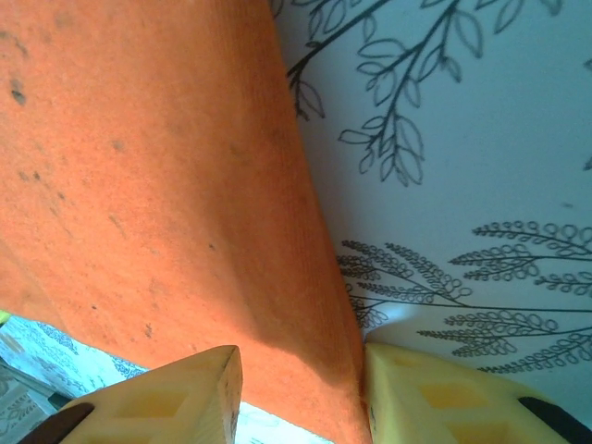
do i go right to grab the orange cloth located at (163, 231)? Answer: No.
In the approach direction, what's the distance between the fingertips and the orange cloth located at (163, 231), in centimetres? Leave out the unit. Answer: 1.8
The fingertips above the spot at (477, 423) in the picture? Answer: Yes.
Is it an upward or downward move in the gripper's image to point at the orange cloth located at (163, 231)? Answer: up
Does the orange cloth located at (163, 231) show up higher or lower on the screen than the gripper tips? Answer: Higher.
